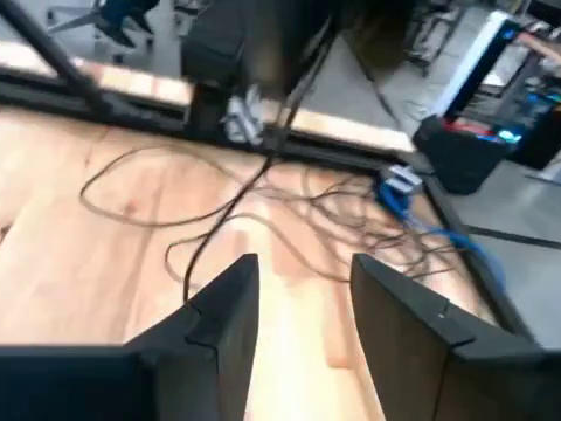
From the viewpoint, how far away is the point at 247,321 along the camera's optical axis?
7.9cm

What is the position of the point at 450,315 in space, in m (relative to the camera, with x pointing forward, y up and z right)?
(0.070, -0.019, 0.031)

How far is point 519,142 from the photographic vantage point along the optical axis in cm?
296.7

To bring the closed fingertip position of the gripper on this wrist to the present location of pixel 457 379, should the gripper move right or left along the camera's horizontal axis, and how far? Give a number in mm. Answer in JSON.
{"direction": "right", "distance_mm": 19}

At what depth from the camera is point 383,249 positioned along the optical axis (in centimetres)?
49.2

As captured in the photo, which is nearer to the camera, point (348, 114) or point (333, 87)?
point (348, 114)

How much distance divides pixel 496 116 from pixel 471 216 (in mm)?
1443

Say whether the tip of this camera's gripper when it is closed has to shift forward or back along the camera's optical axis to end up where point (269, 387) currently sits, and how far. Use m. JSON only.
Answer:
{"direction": "forward", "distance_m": 0.208}

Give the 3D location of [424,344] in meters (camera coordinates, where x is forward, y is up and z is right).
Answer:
(0.066, -0.023, 0.025)

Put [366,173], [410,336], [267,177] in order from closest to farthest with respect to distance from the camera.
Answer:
[410,336], [267,177], [366,173]

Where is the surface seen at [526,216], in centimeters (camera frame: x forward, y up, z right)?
(243.9, -4.1, 157.0)

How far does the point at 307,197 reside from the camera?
52.8 cm

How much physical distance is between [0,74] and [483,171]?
7.884 feet

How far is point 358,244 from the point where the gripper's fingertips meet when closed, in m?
0.39

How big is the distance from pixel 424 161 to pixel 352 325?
385mm

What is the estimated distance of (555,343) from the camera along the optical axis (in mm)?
1659

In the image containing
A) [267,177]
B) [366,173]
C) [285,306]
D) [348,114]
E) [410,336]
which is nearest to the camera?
[410,336]

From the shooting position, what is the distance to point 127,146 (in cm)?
49.4

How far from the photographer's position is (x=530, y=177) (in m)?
2.92

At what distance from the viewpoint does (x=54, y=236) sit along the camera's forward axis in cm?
36.1

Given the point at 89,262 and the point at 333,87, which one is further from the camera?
the point at 333,87

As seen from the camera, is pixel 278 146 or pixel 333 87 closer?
pixel 278 146

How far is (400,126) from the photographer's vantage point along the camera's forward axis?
2902mm

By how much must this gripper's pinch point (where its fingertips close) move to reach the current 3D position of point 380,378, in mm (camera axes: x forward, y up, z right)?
(-23, -20, 15)

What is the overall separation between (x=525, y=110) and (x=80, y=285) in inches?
140.17

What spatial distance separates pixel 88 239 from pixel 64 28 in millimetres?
2702

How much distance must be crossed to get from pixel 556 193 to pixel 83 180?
3322mm
